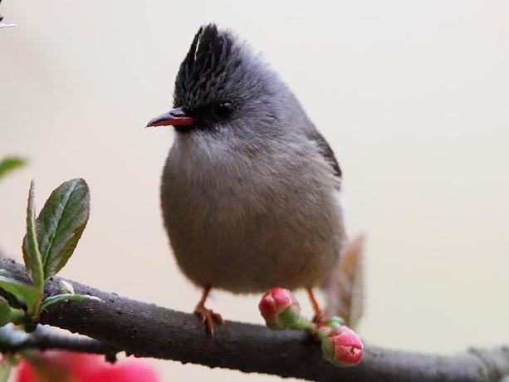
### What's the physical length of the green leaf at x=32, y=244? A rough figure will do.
3 centimeters

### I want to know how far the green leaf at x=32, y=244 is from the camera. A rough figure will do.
24 centimeters

